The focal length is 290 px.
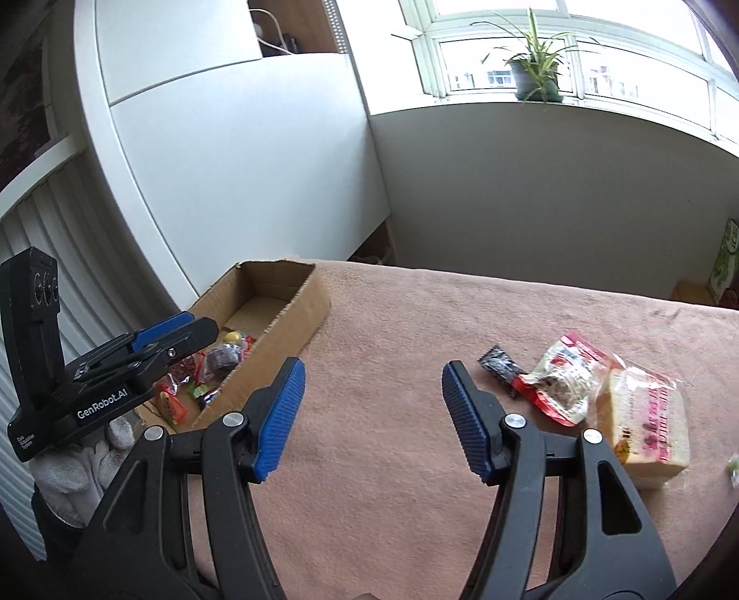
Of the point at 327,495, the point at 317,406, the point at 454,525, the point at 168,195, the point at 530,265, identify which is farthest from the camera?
the point at 530,265

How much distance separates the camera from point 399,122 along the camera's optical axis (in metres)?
0.667

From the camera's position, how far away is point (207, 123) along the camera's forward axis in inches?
13.26

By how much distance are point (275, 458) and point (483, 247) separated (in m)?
0.819

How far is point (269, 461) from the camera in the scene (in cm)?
6.9

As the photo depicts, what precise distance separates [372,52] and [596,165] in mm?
701

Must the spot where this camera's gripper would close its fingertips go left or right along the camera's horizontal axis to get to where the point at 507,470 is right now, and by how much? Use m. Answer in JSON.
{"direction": "right", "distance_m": 0.034}

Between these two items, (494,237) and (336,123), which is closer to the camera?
(336,123)

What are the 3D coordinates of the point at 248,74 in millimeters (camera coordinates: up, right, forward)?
(395, -223, 369)

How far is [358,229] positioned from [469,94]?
101.0cm

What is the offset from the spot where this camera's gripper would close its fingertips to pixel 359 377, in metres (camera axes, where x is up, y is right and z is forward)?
(-0.048, -0.013, 0.142)

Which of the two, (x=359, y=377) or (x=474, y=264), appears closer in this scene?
(x=359, y=377)

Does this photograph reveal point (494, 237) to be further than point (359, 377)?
Yes

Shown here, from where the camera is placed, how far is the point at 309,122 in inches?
20.75

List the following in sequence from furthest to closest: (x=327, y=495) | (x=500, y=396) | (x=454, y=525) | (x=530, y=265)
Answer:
(x=530, y=265)
(x=500, y=396)
(x=327, y=495)
(x=454, y=525)

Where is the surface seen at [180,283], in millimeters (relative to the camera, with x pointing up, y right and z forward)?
(12, -281, 351)

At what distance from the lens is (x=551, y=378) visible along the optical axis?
197 mm

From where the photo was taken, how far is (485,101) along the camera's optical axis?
1.733 feet

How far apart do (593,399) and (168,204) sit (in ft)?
1.713

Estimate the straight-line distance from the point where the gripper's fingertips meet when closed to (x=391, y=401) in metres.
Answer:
0.131

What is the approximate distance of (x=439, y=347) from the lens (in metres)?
0.277

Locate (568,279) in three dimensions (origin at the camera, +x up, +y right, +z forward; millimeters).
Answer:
(36, 585, 698)

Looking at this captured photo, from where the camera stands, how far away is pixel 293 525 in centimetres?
16.1

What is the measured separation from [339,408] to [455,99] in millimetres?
1407

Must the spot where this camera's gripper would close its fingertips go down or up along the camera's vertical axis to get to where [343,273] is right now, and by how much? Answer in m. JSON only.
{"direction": "up", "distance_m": 0.063}

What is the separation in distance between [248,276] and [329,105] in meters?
0.452

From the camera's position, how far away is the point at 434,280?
360mm
